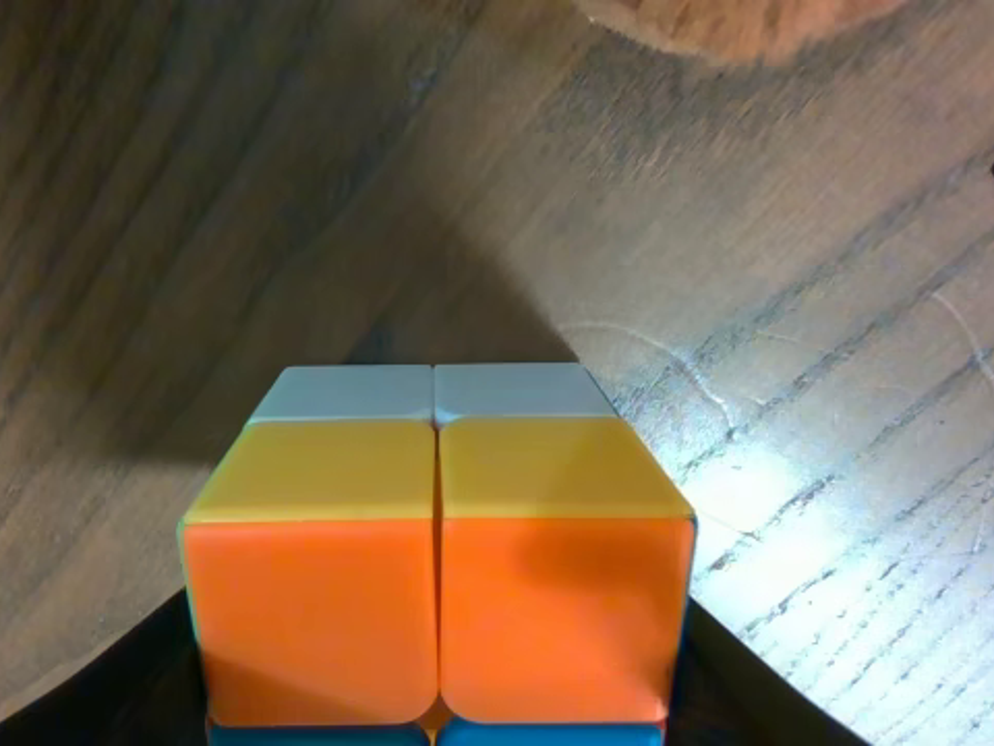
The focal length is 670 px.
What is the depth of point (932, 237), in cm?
10.4
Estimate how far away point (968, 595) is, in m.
0.124
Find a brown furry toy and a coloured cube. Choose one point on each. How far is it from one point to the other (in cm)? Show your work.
Brown furry toy: at (729, 32), depth ≈ 9.6 cm
Coloured cube: at (568, 517), depth ≈ 6.3 cm
Offset across the image ≈ 6.9 cm
Depth offset = 9.6 - 6.3 = 3.3 cm
Distance = sqrt(offset across the image^2 + depth offset^2) = sqrt(6.9^2 + 3.3^2) = 7.6 cm
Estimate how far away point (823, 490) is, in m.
0.118
